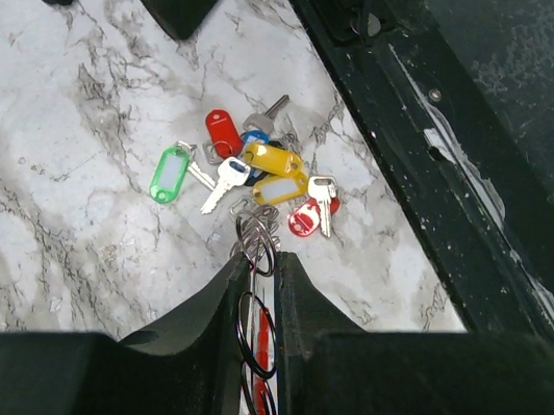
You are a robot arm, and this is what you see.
How far is the point at x=301, y=94 from me, looking through this camera, in m? Use a full sentence. The point at x=301, y=94 sits 0.370m from the camera.
distance from camera to the point at x=133, y=44, in m? Use a full sentence. Relative to the camera, the point at x=133, y=44 sits at a depth of 0.373m.
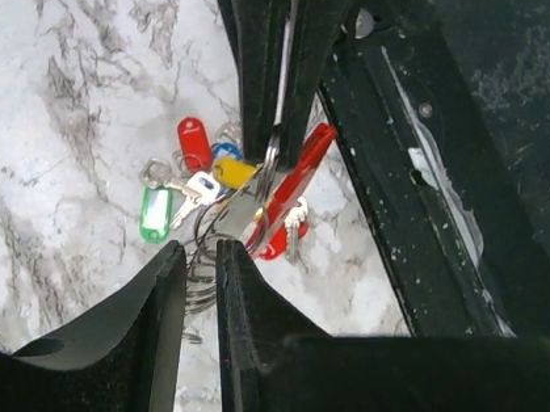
How far is the point at x=314, y=194 from me, looking through this camera, in m? Use a full sentence. The point at x=314, y=194 sits 0.424m from the camera.
distance from camera to the point at x=364, y=188, in m? Use a full sentence. Relative to the camera, the point at x=364, y=188 sits at a depth of 0.434m.
